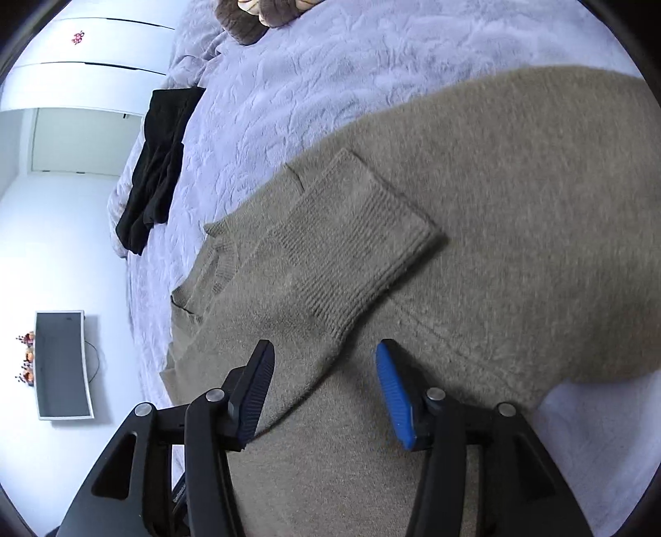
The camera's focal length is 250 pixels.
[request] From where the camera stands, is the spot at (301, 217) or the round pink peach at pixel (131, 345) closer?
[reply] No round pink peach visible
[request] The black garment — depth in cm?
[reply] 46.5 centimetres
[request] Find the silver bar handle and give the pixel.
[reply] Not in frame
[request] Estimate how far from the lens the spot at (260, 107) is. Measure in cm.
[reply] 20.7 centimetres
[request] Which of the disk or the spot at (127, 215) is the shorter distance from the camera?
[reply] Can't see any disk
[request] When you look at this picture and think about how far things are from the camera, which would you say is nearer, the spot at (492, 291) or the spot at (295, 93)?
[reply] The spot at (492, 291)
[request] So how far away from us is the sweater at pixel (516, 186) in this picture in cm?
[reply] 7.3 centimetres
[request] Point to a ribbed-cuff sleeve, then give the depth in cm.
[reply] (351, 239), 12.7 centimetres
